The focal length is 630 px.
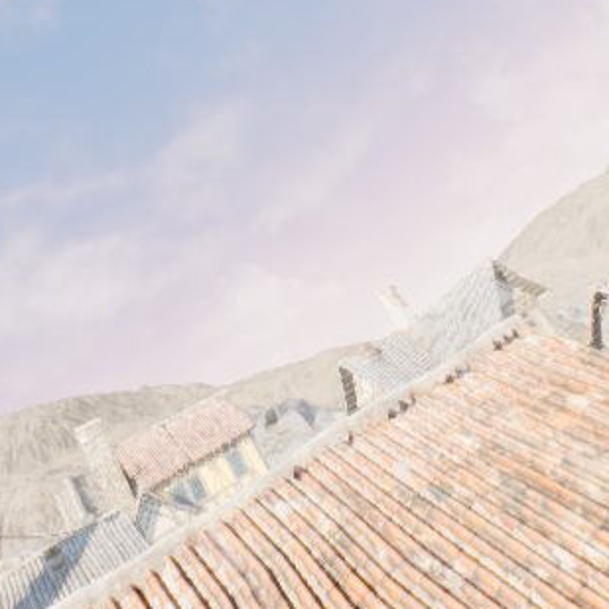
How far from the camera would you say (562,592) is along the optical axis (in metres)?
5.21

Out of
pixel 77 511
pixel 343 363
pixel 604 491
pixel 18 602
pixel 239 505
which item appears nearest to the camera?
pixel 604 491

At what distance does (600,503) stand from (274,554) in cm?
286

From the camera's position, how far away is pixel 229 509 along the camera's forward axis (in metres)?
6.44

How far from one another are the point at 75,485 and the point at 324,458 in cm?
6981

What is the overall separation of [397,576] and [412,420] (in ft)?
6.39

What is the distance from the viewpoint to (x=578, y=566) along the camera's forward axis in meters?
5.33

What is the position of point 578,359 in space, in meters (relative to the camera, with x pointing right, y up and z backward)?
(3.23, -0.59, -7.75)

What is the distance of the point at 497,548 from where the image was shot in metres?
5.59

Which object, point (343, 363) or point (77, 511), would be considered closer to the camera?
point (343, 363)

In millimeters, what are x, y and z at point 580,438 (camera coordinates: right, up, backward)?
(2705, -1255, -6571)

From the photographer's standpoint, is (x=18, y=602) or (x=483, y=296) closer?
(x=18, y=602)

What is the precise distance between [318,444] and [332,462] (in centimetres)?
26

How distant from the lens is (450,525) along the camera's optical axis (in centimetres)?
588

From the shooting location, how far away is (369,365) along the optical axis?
3398 cm

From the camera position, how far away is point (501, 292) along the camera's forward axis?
3275 cm

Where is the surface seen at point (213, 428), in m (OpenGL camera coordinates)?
(-5.18, -6.67, -36.90)

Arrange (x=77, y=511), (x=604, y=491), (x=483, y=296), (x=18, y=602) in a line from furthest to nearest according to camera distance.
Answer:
(x=77, y=511)
(x=483, y=296)
(x=18, y=602)
(x=604, y=491)

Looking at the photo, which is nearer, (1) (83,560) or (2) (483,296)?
(1) (83,560)

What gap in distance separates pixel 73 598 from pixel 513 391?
16.0ft

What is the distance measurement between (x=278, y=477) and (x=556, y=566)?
263 centimetres

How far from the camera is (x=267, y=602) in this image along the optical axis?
5543mm

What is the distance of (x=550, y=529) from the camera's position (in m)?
5.70
